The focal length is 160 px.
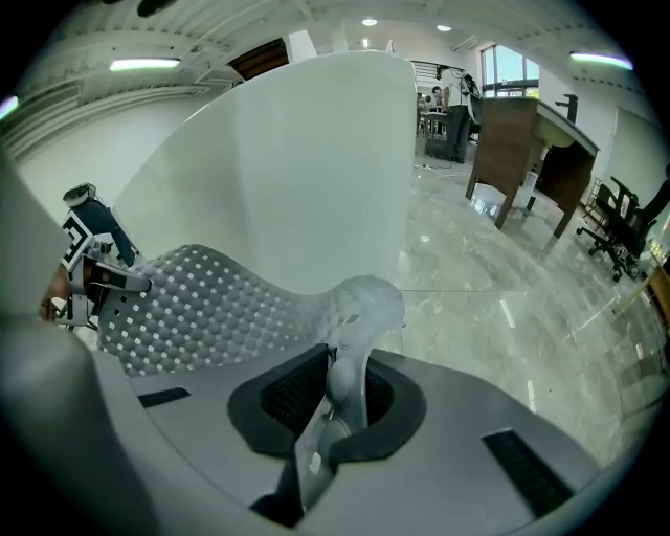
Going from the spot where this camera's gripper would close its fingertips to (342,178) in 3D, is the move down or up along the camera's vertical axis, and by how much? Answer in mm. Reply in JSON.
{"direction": "up", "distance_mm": 188}

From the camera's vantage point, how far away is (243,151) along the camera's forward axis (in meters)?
0.206

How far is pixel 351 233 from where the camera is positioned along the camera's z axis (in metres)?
0.305

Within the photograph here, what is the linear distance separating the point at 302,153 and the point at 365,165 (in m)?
0.098

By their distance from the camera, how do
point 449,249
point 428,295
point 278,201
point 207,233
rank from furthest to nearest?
point 449,249 → point 428,295 → point 207,233 → point 278,201

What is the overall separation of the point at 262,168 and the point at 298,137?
0.268ft

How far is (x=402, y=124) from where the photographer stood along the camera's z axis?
0.547 ft

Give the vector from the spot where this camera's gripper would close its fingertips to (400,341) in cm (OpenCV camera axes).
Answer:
(18.9, 15.7, 27.8)

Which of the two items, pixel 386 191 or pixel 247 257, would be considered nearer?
pixel 386 191

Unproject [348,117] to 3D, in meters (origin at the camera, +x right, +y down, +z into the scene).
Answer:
(0.020, -0.195, 0.165)

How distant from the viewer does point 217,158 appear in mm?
215

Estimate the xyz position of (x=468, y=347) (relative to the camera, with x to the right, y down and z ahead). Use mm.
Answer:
(376, 229, 329)

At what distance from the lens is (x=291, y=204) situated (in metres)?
0.275

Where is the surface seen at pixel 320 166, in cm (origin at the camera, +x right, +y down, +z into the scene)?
(-1.9, -15.0, 22.0)

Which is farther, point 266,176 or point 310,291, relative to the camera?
point 310,291

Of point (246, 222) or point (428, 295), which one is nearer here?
point (246, 222)

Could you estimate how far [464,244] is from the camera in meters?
0.611

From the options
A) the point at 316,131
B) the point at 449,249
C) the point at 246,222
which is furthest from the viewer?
the point at 449,249

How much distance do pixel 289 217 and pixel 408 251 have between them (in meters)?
0.524

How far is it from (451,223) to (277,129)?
92.0 centimetres

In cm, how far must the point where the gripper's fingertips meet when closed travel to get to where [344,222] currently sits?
22.7

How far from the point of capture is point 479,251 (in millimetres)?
564

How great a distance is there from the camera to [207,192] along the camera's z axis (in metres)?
0.269

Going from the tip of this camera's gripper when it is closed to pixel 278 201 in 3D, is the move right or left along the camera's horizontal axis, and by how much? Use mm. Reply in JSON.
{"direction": "left", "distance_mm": 93}

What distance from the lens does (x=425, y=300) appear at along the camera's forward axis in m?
0.456

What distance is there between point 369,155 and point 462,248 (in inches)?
26.22

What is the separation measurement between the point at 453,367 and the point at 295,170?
0.562m
